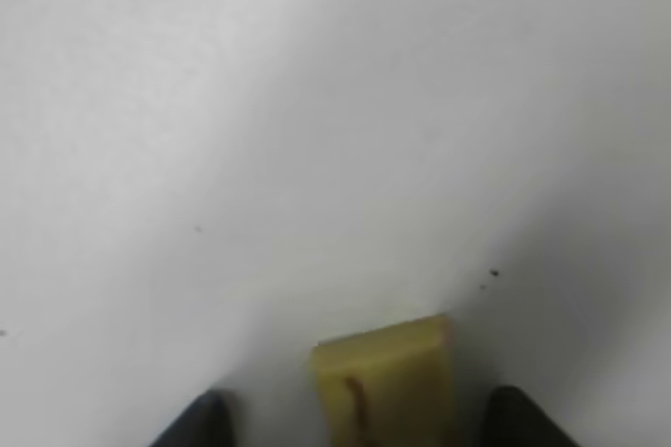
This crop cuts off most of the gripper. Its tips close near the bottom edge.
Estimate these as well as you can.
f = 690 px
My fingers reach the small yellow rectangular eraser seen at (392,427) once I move 5mm right, 10mm up and 10mm back.
